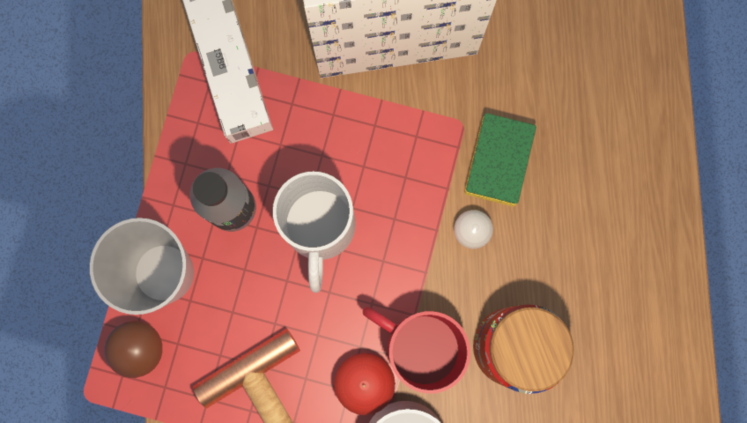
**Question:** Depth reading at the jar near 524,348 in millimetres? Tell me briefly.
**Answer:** 810 mm, roughly.

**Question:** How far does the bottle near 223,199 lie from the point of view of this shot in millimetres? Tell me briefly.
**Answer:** Roughly 838 mm from the viewpoint.

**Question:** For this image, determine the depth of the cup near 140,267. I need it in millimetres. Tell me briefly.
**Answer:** Approximately 948 mm.

